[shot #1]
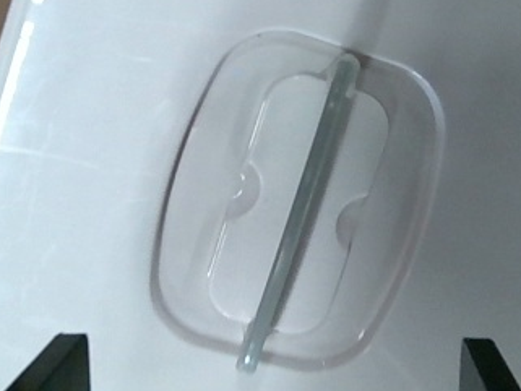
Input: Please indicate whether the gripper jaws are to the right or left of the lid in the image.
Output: right
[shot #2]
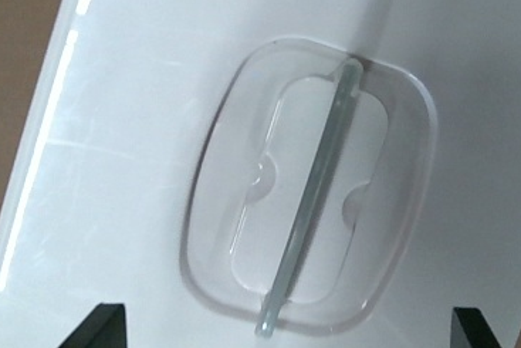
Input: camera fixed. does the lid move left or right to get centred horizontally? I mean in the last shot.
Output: right
